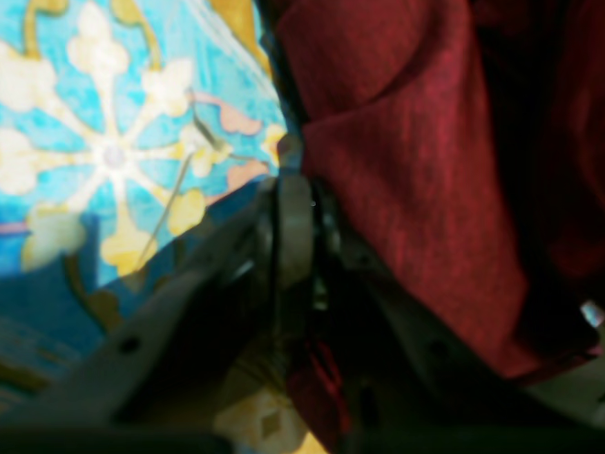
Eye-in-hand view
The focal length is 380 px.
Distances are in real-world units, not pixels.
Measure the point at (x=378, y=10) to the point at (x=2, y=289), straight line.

0.126 m or so.

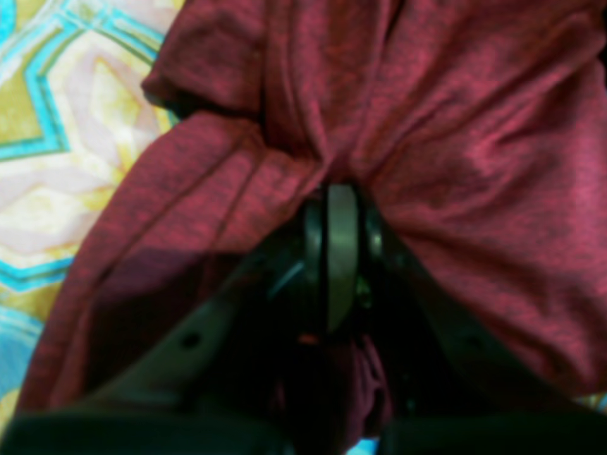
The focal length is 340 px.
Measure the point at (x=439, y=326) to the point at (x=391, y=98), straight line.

0.089 m or so.

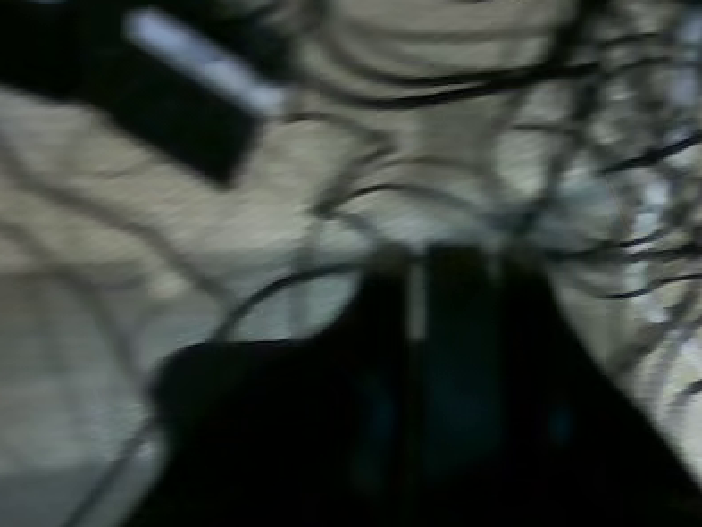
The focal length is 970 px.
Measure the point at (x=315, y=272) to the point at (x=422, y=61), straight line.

0.183 m or so.

